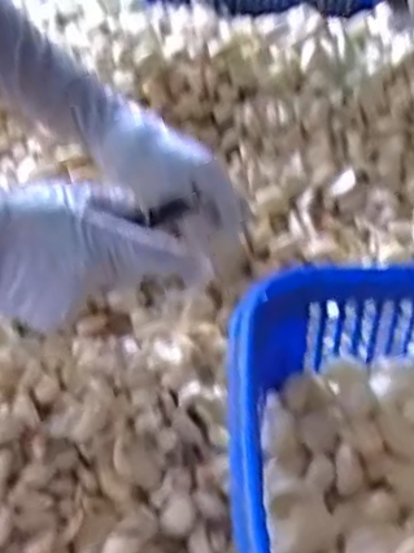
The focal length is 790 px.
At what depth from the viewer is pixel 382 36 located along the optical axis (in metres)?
0.768

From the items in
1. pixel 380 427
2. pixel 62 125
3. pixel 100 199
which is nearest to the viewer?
pixel 380 427

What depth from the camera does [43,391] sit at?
0.522 metres

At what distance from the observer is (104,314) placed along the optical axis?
619 mm

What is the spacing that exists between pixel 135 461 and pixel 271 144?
14.46 inches

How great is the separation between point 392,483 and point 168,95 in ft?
1.491

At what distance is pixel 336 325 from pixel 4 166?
1.407ft

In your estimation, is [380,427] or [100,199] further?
[100,199]

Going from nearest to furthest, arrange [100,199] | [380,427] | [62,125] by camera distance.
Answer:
[380,427] < [100,199] < [62,125]

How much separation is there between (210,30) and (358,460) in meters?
0.496

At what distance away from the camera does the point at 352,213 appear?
0.706 metres

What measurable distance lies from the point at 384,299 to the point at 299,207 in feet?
0.899

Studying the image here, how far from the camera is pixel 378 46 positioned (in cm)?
76.2

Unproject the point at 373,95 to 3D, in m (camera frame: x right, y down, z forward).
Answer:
(0.156, -0.167, 0.747)

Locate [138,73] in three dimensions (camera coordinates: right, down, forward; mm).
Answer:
(-61, -183, 755)

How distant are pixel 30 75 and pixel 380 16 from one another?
0.336 m

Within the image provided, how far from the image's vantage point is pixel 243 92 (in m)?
0.760

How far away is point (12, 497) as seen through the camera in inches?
18.18

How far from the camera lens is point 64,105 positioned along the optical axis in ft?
2.362

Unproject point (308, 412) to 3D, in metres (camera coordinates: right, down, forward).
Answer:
(0.057, 0.076, 0.433)

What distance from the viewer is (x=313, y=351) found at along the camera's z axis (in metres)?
0.447

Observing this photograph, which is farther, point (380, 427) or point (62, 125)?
point (62, 125)
